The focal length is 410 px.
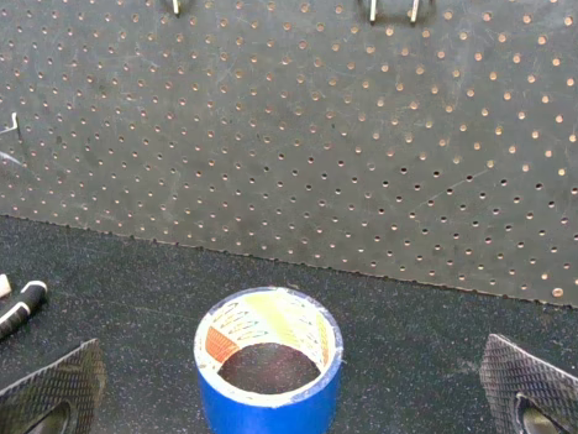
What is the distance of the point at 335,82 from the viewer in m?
0.314

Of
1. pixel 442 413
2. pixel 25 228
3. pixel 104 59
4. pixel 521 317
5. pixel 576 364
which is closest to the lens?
pixel 442 413

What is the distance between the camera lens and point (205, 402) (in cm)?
23.8

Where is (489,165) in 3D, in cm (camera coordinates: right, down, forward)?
(15.5, -4.0, 30.9)

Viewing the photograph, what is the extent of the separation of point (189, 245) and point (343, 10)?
257 millimetres

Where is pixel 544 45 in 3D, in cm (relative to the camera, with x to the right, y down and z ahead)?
(17.4, -11.7, 27.1)

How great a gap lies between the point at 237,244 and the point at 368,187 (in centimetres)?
14.0

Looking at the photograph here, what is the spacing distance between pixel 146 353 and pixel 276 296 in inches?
4.13

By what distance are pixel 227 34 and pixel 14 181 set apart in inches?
11.40

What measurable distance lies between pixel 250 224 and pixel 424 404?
0.690 feet

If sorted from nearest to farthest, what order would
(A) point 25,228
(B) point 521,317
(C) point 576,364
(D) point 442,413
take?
(D) point 442,413 → (C) point 576,364 → (B) point 521,317 → (A) point 25,228

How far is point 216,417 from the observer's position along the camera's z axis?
0.229 meters

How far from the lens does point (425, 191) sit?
0.329 metres

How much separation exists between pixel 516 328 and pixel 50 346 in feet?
1.177

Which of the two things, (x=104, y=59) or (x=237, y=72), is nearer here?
(x=237, y=72)

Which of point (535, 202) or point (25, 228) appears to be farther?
point (25, 228)

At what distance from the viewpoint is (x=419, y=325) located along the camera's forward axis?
0.321 meters

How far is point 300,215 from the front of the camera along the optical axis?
1.204 ft

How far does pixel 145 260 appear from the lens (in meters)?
0.392

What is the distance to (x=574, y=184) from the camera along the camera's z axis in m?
0.300

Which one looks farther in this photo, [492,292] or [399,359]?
[492,292]

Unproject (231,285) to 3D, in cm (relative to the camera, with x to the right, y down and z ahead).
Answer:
(-5.1, 6.1, 36.1)

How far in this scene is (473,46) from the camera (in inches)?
11.09
